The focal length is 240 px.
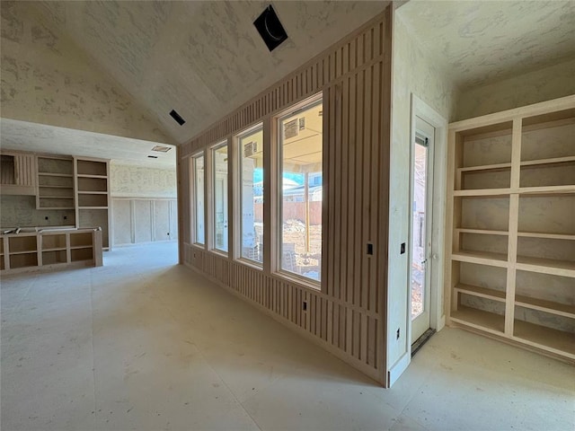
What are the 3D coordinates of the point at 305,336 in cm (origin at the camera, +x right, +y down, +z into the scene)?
(20, 129, 254)

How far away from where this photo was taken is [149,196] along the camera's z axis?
8.88m

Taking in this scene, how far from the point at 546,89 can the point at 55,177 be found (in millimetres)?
10104

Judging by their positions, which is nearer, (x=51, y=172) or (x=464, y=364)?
(x=464, y=364)

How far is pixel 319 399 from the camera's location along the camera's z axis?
1.76 metres

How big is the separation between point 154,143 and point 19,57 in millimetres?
2246

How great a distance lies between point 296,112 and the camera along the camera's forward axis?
2.73 meters

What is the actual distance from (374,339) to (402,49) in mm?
2325

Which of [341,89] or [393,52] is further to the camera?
[341,89]

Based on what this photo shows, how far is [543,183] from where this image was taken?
2521mm

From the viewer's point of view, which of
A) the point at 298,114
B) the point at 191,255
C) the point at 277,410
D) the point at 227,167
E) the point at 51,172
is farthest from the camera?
the point at 51,172

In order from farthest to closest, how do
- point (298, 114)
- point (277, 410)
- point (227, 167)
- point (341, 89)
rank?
point (227, 167)
point (298, 114)
point (341, 89)
point (277, 410)

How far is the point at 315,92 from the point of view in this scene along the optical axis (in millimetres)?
2336

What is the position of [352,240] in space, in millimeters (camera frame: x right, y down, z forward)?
(567, 215, 2076)

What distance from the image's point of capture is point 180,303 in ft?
11.4

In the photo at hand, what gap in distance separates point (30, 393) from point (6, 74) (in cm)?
479

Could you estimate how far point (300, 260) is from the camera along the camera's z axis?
9.25ft

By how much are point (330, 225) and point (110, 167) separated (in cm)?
872

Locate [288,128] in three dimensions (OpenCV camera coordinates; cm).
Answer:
(2, -105, 290)

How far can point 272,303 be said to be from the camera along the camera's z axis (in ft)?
9.82

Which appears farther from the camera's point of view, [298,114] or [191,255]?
[191,255]

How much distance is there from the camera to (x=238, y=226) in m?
3.78

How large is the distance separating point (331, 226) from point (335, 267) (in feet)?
1.24
